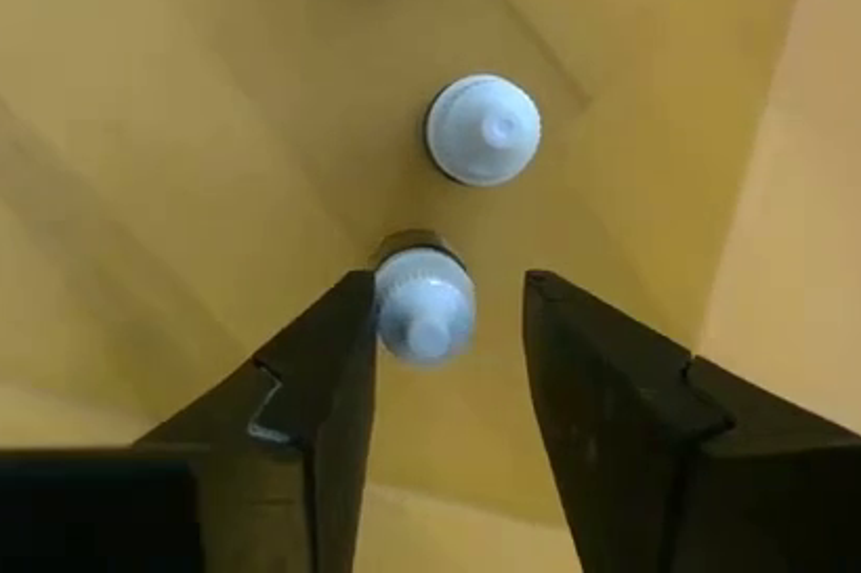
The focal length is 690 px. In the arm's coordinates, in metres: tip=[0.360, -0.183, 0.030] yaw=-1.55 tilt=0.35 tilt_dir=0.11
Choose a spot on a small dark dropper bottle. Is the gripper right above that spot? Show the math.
Small dark dropper bottle: at (421, 301)
Where the gripper would land: (463, 309)
Gap right in the image: about -0.007 m
Gap up in the image: about 0.003 m
Image right, in the arm's axes = (cos(yaw), sin(yaw)) = (cos(-1.55), sin(-1.55)) = (0.021, -1.000)
Image up, in the arm's axes = (-sin(yaw), cos(yaw)) = (1.000, 0.021)
Move = gap right * image right + gap up * image up = -0.007 * (0.021, -1.000) + 0.003 * (1.000, 0.021) = (0.003, 0.007) m
New position = tip + move = (0.360, -0.183) + (0.003, 0.007) = (0.363, -0.176) m
Length of the move = sqrt(0.003^2 + 0.007^2) = 0.008 m
Lined up (within 0.02 m)? 0.008 < 0.02, so yes
